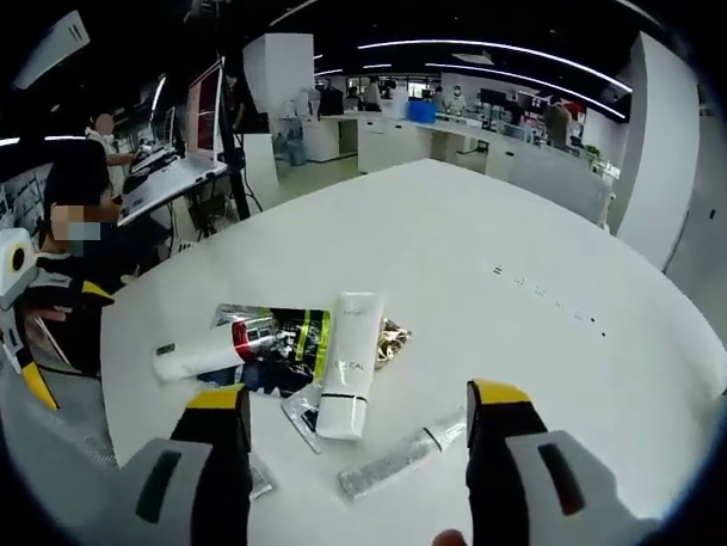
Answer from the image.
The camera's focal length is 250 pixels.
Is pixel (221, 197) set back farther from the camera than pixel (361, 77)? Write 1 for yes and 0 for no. 0
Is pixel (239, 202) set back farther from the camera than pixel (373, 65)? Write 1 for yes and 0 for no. 0
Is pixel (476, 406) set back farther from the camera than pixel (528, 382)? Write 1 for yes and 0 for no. 0
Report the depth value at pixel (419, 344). about 27.2 cm
